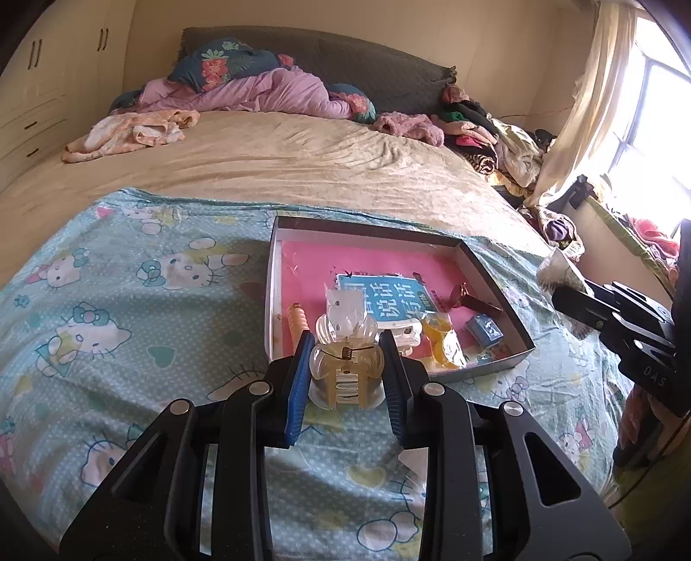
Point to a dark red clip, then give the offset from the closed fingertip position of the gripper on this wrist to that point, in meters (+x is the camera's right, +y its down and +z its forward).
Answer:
(473, 302), offset (0.160, -0.001, 0.171)

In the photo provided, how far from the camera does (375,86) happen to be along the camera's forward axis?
1.561m

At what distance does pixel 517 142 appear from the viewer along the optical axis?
4.684ft

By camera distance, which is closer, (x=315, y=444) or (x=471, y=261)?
(x=315, y=444)

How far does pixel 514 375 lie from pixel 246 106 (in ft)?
4.812

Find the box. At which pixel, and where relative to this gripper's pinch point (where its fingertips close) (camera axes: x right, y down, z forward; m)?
(497, 298), offset (0.216, -0.002, 0.202)

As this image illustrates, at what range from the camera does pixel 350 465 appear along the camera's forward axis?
0.165 meters

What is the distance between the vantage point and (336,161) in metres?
0.683

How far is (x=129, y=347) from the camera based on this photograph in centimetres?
18.4

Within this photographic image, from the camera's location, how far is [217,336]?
0.224 m

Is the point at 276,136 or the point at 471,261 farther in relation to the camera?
the point at 276,136

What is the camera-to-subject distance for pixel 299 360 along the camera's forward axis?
9.5cm

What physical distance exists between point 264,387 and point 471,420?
2.58 inches

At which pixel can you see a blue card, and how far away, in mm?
(389, 296), 316 mm

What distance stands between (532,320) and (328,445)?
377mm

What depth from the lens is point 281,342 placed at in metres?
0.240

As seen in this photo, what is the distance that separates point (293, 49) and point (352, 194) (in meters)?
1.700

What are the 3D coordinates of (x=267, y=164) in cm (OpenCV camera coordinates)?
(-18.1, -26.0, 56.9)

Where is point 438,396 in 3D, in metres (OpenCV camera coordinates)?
(0.029, 0.037, 0.072)

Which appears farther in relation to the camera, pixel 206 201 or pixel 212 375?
pixel 206 201

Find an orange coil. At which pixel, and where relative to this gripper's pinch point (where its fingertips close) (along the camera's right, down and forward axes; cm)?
(298, 319), offset (-4.3, 0.7, 11.4)
